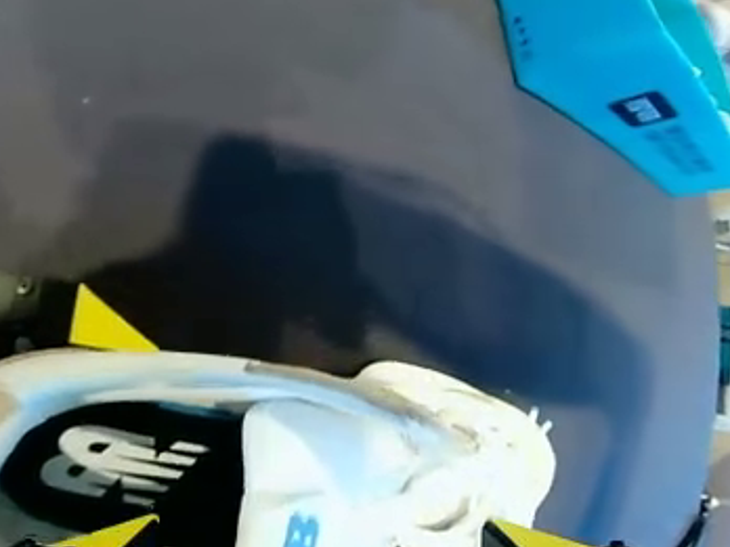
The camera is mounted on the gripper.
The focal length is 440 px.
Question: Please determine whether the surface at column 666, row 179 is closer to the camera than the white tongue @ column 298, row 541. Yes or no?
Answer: no

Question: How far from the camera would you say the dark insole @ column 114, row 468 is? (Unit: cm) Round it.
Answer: 12 cm

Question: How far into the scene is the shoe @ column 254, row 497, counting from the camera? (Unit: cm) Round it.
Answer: 9 cm

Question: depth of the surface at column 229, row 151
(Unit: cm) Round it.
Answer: 20 cm

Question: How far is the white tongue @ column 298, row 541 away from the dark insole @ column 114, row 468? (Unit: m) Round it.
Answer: 0.08 m

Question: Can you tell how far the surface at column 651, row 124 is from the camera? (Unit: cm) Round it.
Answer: 35 cm

